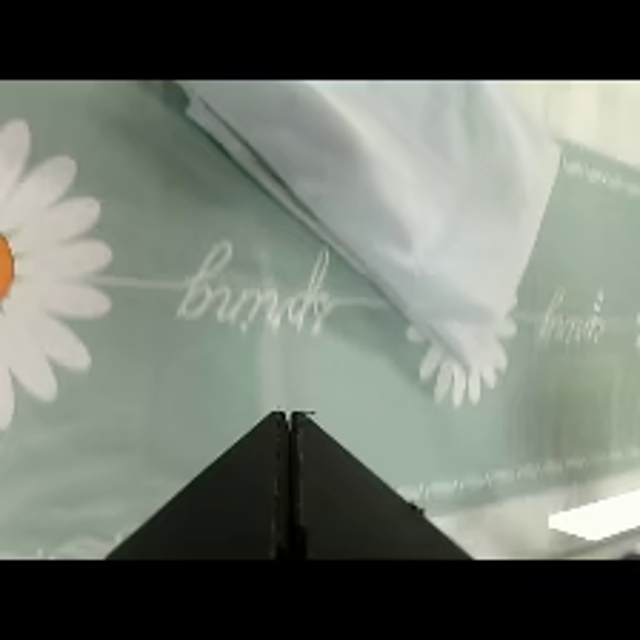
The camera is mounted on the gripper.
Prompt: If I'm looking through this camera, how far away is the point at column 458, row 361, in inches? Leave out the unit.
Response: 18.2

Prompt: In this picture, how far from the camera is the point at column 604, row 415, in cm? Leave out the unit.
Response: 60.3

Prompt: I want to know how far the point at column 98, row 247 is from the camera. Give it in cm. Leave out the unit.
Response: 29.5

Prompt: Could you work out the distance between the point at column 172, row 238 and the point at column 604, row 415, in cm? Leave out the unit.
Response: 44.9

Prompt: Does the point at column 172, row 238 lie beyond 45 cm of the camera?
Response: no

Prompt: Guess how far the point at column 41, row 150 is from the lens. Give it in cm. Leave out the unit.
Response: 27.7

